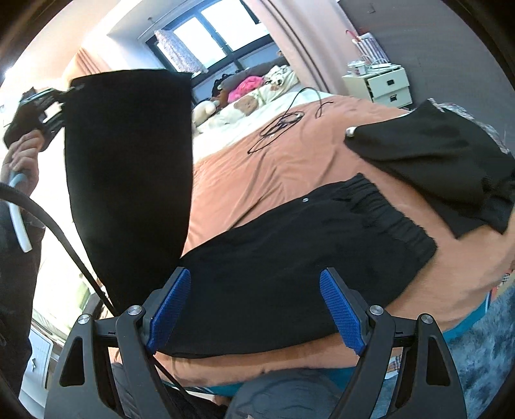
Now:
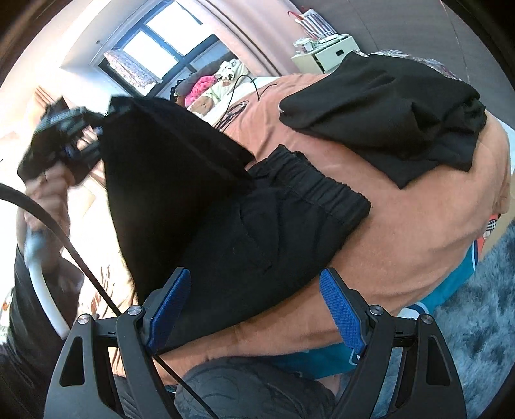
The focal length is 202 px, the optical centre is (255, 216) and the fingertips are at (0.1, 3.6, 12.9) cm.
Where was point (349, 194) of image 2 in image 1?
[425, 237]
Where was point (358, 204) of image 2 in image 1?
[431, 246]
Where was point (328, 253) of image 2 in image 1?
[403, 283]
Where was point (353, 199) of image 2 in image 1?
[428, 241]
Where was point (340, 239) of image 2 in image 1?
[412, 272]
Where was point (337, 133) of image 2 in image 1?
[416, 177]
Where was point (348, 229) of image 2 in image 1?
[420, 266]
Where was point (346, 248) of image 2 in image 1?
[414, 281]
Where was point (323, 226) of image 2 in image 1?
[406, 260]
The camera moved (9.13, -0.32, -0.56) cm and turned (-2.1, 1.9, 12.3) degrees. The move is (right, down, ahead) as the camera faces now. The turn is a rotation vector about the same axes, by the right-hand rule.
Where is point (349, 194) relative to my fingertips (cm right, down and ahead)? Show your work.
In image 1: (425, 237)
Lens distortion: too large to triangulate
Depth ≈ 18.3 cm
Right of the camera ≈ 9.2 cm
Down from the camera ≈ -2.1 cm
Offset = (right, down, depth) − fingertips = (9.2, -2.1, 18.3) − (0.1, 3.6, 12.9) = (9.1, -5.7, 5.4) cm
Would closing now pinch that exact spot? no
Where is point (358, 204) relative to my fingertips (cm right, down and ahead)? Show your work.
In image 1: (431, 246)
Lens distortion: too large to triangulate
Depth ≈ 17.3 cm
Right of the camera ≈ 9.7 cm
Down from the camera ≈ -1.1 cm
Offset = (right, down, depth) − fingertips = (9.7, -1.1, 17.3) − (0.1, 3.6, 12.9) = (9.6, -4.7, 4.4) cm
Would closing now pinch that exact spot? no
